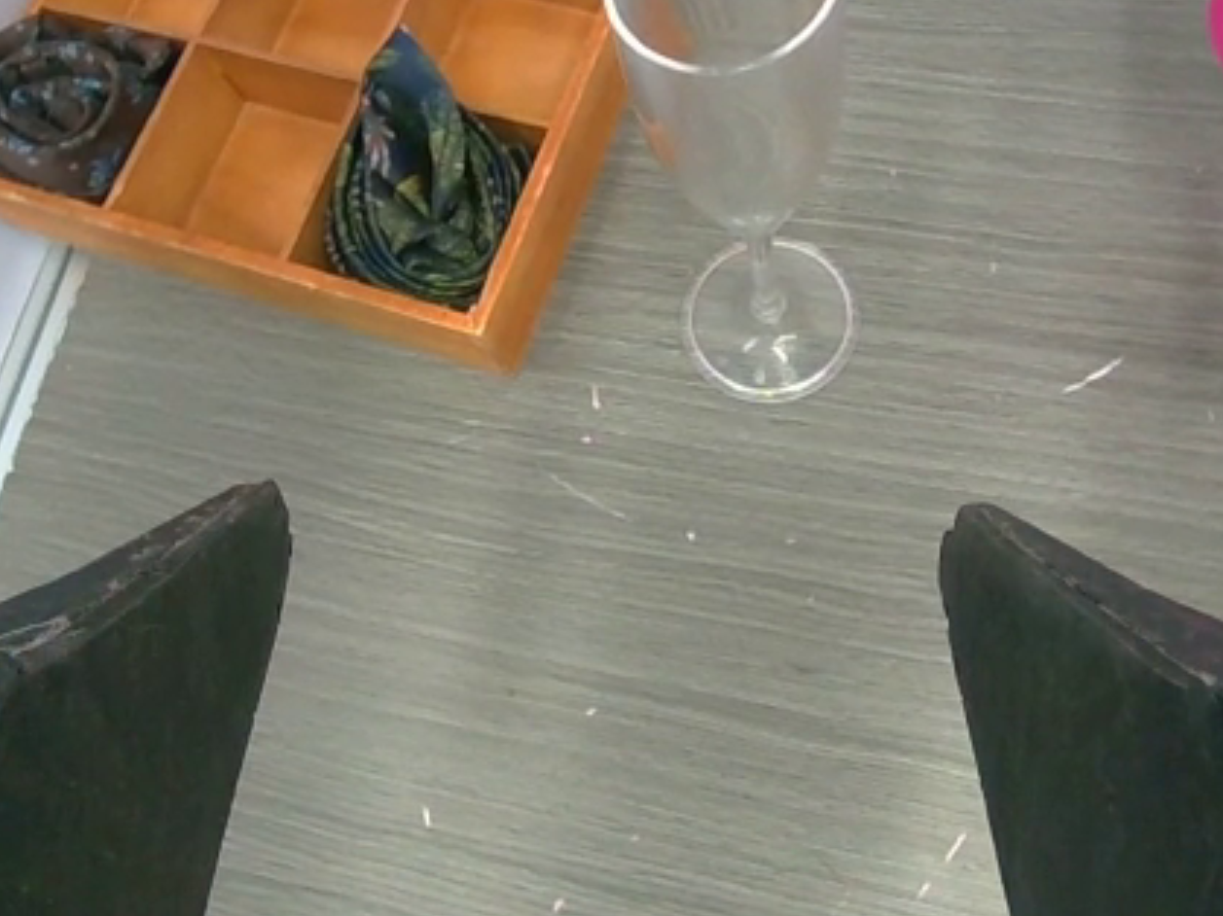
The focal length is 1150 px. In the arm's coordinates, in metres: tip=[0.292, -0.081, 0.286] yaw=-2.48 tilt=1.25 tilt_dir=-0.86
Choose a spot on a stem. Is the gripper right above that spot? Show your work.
Stem: pixel (766, 301)
Spot straight below the gripper: (735, 713)
Error right in the picture ≈ 0.016 m
Error up in the picture ≈ 0.154 m
Picture right, in the arm's axes = (cos(yaw), sin(yaw)) = (cos(-2.48), sin(-2.48)) = (-0.789, -0.614)
Picture up, in the arm's axes = (-sin(yaw), cos(yaw)) = (0.614, -0.789)
Move = error right * picture right + error up * picture up = 0.016 * (-0.789, -0.614) + 0.154 * (0.614, -0.789) = (0.082, -0.131) m
New position = tip + move = (0.292, -0.081) + (0.082, -0.131) = (0.374, -0.212) m
Distance to move = sqrt(0.082^2 + (-0.131)^2) = 0.155 m
Lined up (within 0.02 m)? 0.155 >= 0.02, so no
